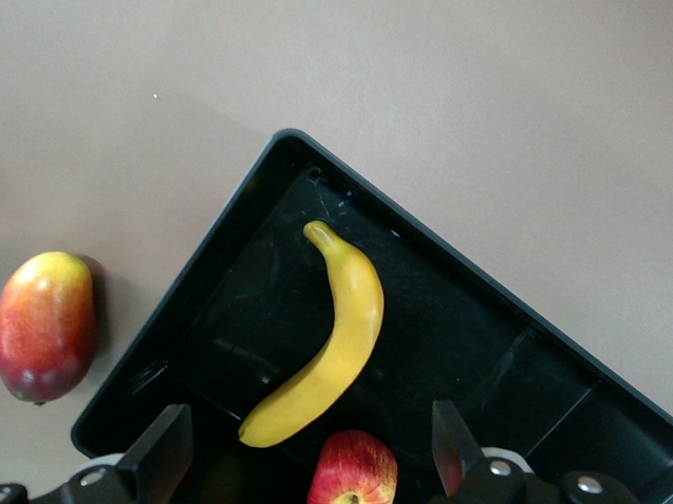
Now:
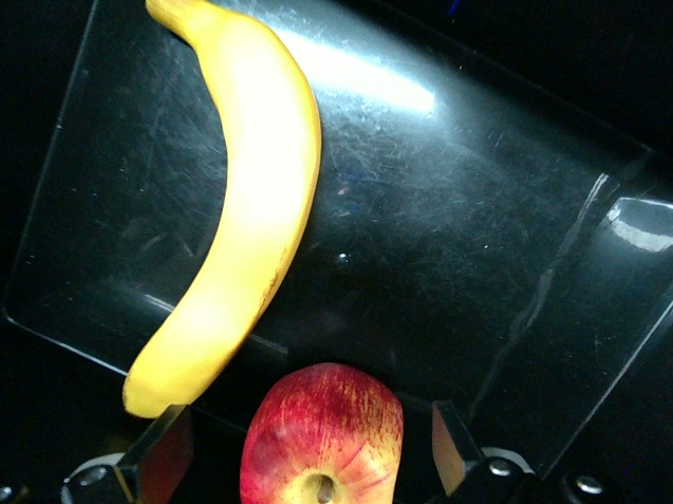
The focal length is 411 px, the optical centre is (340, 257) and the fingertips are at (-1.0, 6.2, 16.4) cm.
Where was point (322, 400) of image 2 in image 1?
[360, 455]
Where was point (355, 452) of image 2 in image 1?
[375, 486]
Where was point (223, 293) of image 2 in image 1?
[317, 391]
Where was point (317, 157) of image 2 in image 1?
[380, 326]
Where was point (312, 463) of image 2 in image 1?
[352, 489]
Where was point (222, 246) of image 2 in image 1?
[323, 368]
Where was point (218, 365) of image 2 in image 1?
[303, 426]
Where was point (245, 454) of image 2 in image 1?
[316, 479]
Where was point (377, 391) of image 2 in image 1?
[386, 452]
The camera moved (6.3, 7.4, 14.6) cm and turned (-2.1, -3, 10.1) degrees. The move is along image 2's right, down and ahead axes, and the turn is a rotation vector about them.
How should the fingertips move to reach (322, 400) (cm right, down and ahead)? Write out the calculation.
In image 1: (360, 455)
Lens distortion: small
Without the rotation = (360, 455) rotated by (2.1, 3, -10.1) degrees = (414, 430)
Shift in x = 414 − 322 = 92 px
Pixels from centre = 414 − 340 = 74 px
Depth = (focal length × move right − pixels from centre × move ahead) / shift = (411 × 6.3 − 74 × 14.6) / 92 = (2589.3 − 1080.4) / 92 = 1508.9 / 92 = 16.4 cm
Right of the camera = (x − centre x) × depth / focal length = (322 − 340) × 16.4 / 411 = -0.7 cm
Down from the camera = (y − centre y) × depth / focal length = (400 − 257) × 16.4 / 411 = 5.7 cm
Offset = (right, down, depth) − fingertips = (-0.7, 5.7, 16.4) − (-1.0, 6.2, 16.4) = (0.3, -0.5, 0.0) cm
Would closing now pinch that exact spot? yes
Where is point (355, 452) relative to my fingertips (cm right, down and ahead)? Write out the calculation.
In image 1: (375, 486)
Lens distortion: small
Without the rotation = (375, 486) rotated by (2.1, 3, -10.1) degrees = (434, 457)
Shift in x = 434 − 355 = 79 px
Pixels from centre = 434 − 340 = 94 px
Depth = (focal length × move right − pixels from centre × move ahead) / shift = (411 × 6.3 − 94 × 14.6) / 79 = (2589.3 − 1372.4) / 79 = 1216.9 / 79 = 15.4 cm
Right of the camera = (x − centre x) × depth / focal length = (355 − 340) × 15.4 / 411 = 0.6 cm
Down from the camera = (y − centre y) × depth / focal length = (452 − 257) × 15.4 / 411 = 7.3 cm
Offset = (right, down, depth) − fingertips = (0.6, 7.3, 15.4) − (-1.0, 6.2, 16.4) = (1.6, 1.1, -1.0) cm
Would closing now pinch that exact spot? maybe
